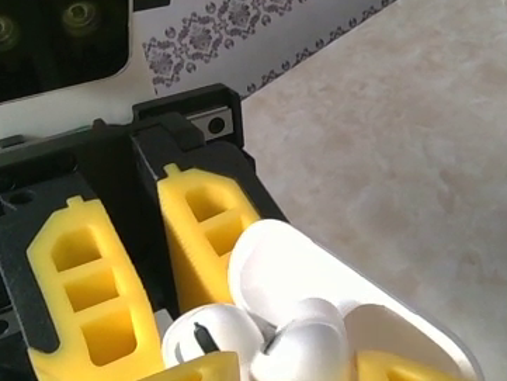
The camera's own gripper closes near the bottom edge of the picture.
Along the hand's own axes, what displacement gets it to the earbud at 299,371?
right: 0.000 meters, up: 0.011 meters, back: 0.009 meters
